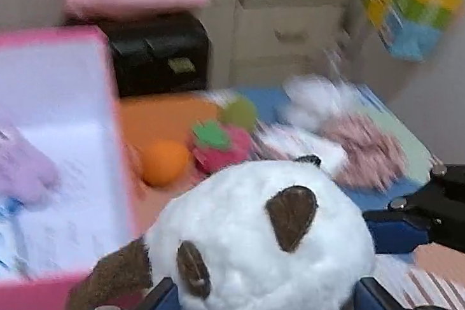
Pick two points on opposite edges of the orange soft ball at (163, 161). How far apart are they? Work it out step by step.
Real size ≈ 4.1 cm
Opposite edges: (156, 141), (172, 185)
Size in the image = √((172 - 156)² + (185 - 141)²) = 47 px
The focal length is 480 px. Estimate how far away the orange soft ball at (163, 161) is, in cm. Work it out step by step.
Depth = focal length × real size / size in the image = 480 × 4.1 / 47 = 41.9 cm
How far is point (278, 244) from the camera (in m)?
0.15
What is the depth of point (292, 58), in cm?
141.7
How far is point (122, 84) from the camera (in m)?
0.97
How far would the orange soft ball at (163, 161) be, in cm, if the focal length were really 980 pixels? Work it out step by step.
Depth = focal length × real size / size in the image = 980 × 4.1 / 47 = 85.5 cm
